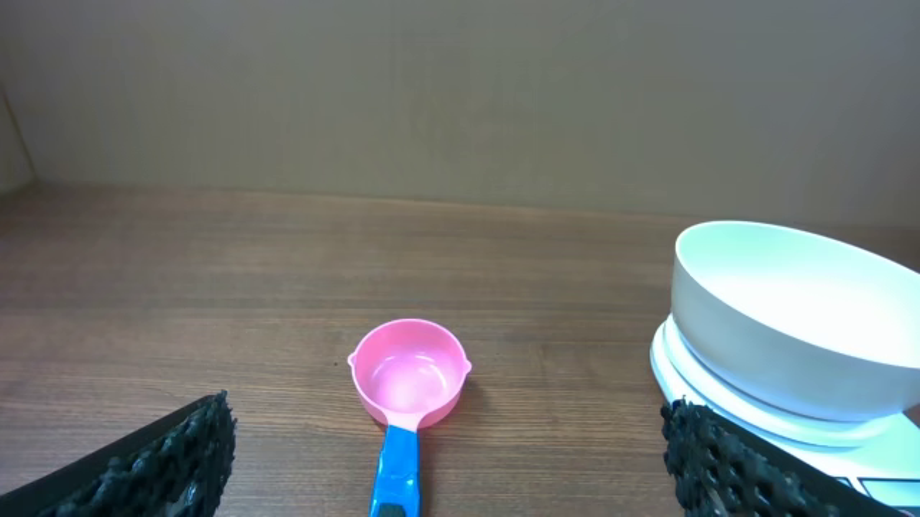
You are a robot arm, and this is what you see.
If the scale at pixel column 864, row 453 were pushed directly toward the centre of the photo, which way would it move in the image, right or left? left
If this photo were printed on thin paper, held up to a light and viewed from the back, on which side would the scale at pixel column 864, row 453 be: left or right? left
